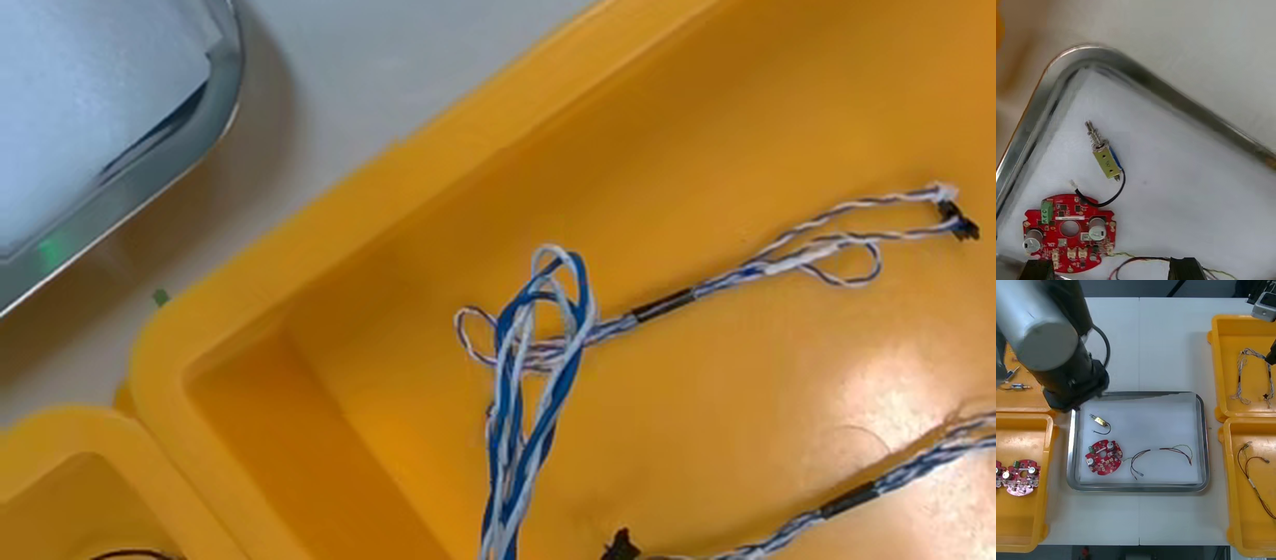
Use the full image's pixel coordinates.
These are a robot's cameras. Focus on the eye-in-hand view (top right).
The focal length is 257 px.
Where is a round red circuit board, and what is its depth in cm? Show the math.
Position in the image: (1068, 234)
Opposite edges: (1023, 233), (1115, 233)
Span in the image = 1115 - 1023 = 92 px
Physical span: about 9.0 cm
Distance from the camera = focal length * physical span / span in the image = 257 * 9.0 / 92 = 25.1 cm
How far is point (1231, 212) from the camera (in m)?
0.270
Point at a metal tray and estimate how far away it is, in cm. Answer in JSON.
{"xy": [1061, 75], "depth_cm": 17.5}
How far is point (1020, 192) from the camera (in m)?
0.240
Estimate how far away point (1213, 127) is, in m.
0.202
